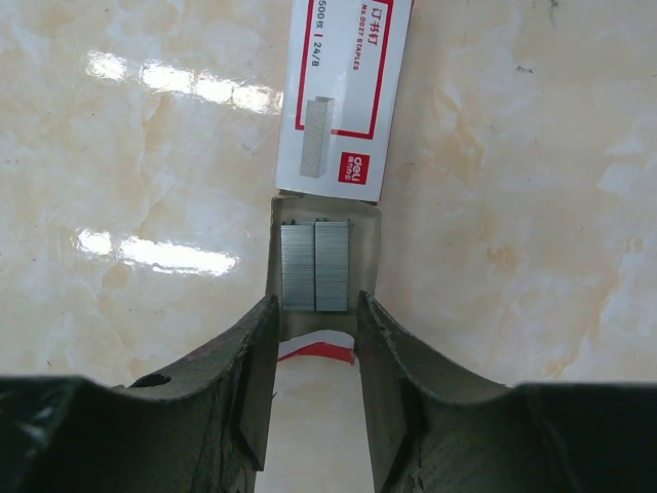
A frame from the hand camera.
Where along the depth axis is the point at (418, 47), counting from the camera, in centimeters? 14.4 cm.
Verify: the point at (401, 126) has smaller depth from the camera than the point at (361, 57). No.
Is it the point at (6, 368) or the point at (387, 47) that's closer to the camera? The point at (387, 47).
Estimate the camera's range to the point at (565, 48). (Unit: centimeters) 14.7 cm.
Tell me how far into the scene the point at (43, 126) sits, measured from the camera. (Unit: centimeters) 14.2 cm.
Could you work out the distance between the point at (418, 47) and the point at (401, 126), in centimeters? 2.8 cm.
